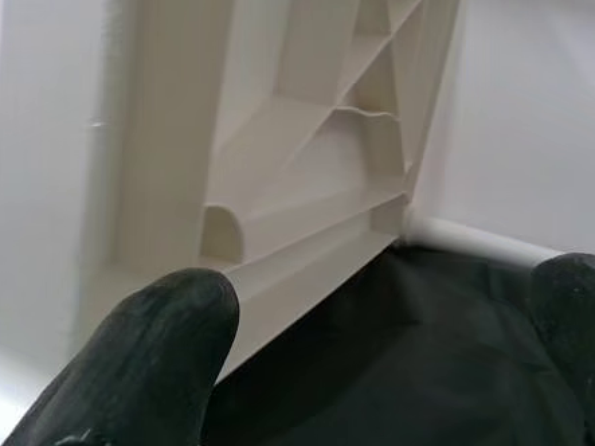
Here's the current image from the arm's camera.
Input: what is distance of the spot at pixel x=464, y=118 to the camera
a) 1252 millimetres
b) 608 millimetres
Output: b) 608 millimetres
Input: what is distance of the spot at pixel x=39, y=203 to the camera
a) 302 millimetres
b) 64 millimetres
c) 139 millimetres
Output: c) 139 millimetres
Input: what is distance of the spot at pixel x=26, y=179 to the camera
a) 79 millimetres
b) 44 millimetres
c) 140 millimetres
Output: c) 140 millimetres
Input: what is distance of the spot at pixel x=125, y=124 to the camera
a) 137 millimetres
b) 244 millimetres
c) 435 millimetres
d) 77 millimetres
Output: a) 137 millimetres
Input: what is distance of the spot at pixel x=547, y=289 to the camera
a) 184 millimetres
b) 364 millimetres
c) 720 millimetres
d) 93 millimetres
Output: d) 93 millimetres
